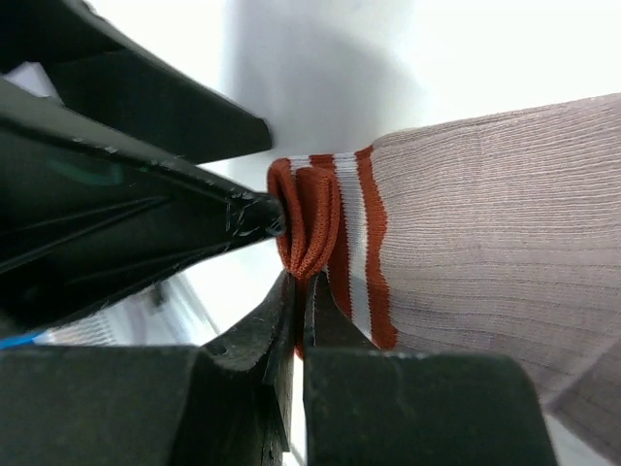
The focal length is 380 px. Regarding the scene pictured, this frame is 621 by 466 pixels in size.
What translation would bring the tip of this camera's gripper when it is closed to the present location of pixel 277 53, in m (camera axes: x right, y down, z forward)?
(-0.011, -0.089, 0.002)

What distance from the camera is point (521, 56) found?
0.087m

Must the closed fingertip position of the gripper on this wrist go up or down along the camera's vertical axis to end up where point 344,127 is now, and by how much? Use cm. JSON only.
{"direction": "up", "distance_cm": 5.5}

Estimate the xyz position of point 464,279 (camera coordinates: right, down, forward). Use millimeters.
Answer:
(44, 14, 114)

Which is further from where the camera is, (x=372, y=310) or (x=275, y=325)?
(x=372, y=310)

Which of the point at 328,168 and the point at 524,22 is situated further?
the point at 328,168

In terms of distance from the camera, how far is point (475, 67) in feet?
0.312

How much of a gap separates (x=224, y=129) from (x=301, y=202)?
5.3 cm

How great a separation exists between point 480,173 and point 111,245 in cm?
10.6

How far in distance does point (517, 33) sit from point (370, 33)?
0.147 feet

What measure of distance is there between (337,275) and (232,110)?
0.081 m

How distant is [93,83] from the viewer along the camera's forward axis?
0.472 ft

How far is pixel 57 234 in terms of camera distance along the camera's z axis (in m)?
0.100

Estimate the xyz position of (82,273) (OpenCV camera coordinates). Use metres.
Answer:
(-0.071, 0.013, 0.113)

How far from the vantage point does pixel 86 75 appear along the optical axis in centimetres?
14.2

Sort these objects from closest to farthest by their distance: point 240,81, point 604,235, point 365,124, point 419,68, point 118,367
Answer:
point 118,367, point 604,235, point 419,68, point 365,124, point 240,81

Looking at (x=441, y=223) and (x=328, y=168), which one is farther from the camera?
(x=328, y=168)

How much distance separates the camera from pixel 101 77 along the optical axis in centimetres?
14.3

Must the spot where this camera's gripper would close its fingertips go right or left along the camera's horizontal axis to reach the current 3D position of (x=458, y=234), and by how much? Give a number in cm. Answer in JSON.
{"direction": "right", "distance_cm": 4.6}

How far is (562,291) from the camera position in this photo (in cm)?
9.5

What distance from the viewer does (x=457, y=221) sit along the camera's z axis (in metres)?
0.111

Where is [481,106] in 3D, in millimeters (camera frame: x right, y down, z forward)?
(42, -32, 97)

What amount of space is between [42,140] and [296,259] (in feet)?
0.259

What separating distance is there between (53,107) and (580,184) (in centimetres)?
12.5

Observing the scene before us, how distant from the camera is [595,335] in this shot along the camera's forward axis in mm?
91

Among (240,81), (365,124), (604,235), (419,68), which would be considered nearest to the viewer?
(604,235)

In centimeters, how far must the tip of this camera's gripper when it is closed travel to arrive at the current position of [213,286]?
14.9
